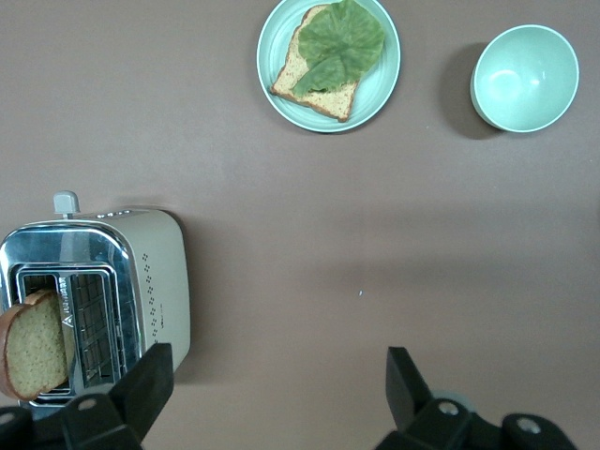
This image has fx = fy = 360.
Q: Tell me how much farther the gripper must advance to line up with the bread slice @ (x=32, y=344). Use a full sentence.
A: The approach-axis offset between the TCP and the bread slice @ (x=32, y=344) is 21.0 centimetres.
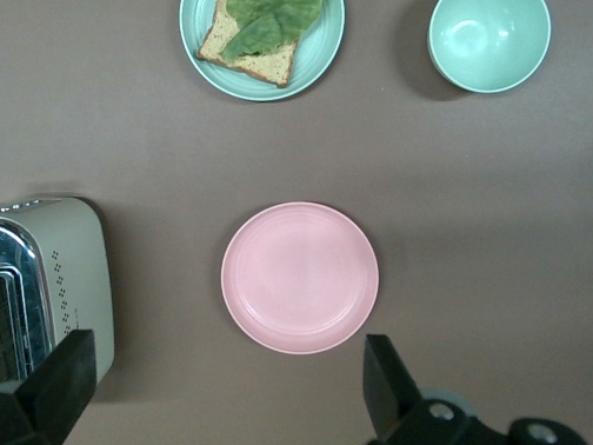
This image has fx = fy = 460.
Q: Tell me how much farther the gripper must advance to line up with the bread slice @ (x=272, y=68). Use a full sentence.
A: The approach-axis offset between the TCP and the bread slice @ (x=272, y=68) is 40.1 centimetres.
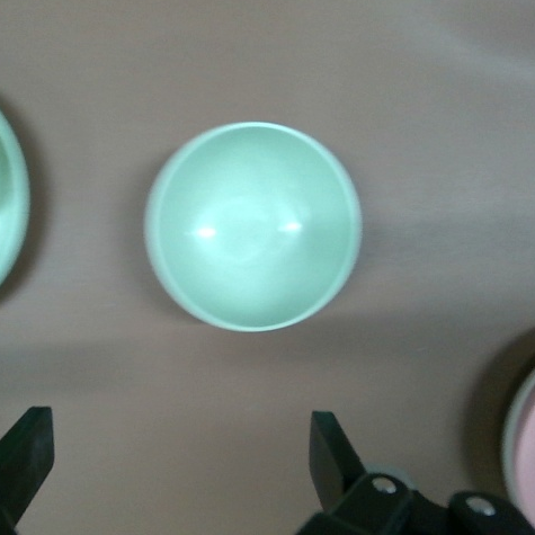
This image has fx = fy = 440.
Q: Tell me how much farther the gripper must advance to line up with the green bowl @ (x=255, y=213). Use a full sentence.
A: The approach-axis offset between the TCP and the green bowl @ (x=255, y=213) is 16.9 centimetres.
